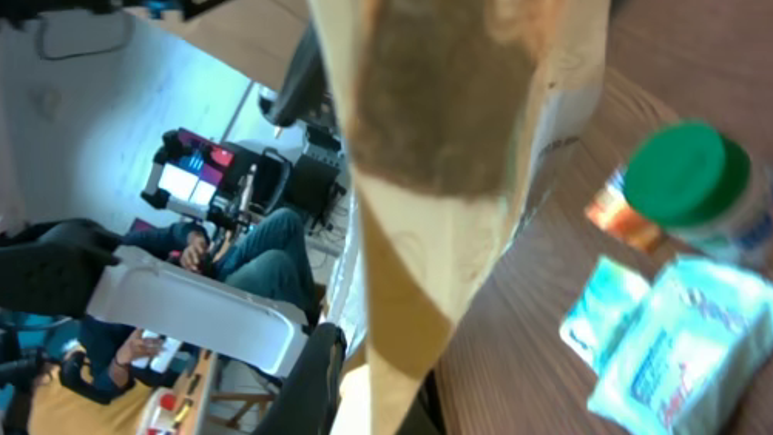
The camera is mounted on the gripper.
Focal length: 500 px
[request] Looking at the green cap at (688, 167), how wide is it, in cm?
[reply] The green cap at (688, 167): about 6.1 centimeters.
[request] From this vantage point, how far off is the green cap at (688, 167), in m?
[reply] 0.289 meters.
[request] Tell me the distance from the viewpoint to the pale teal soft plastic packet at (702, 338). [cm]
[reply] Its depth is about 29.5 centimeters.
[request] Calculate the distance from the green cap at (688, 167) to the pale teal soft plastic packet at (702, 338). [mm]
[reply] roughly 103 millimeters
